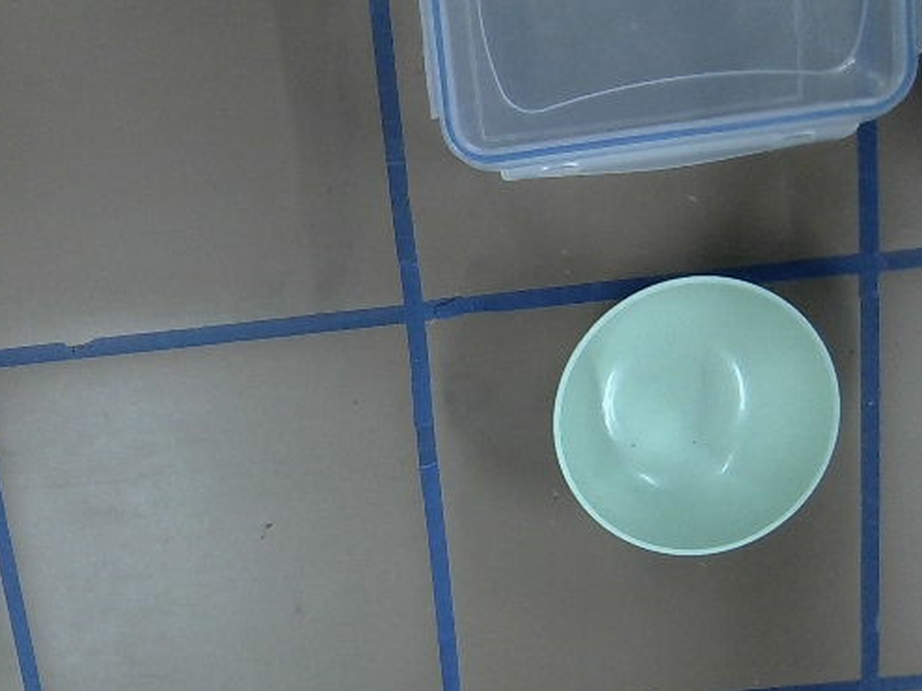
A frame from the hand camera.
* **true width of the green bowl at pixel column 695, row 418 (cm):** 13.5
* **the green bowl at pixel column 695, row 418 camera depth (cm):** 46.3
